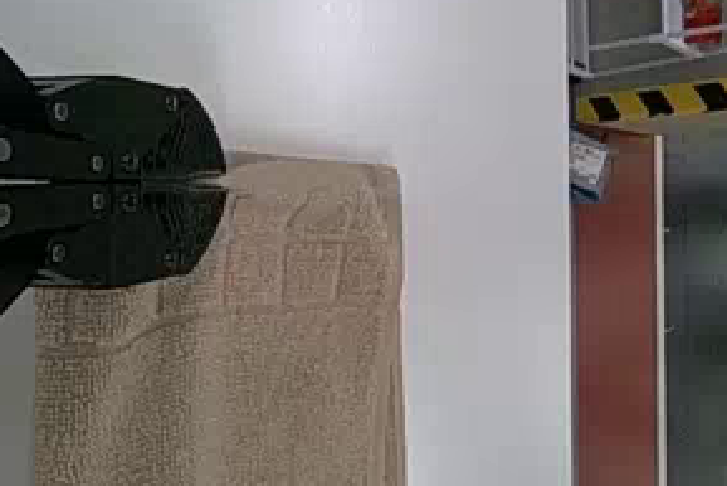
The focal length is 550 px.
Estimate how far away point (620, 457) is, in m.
2.435
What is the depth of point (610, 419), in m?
2.373
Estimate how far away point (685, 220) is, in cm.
304.8
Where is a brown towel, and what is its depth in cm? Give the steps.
Pixel: (227, 353)
Edges: (38, 322), (398, 322)
Apparent span = 398 - 38 = 360 px
Real span: about 16.1 cm
Distance = focal length * real span / apparent span = 550 * 16.1 / 360 = 24.6 cm
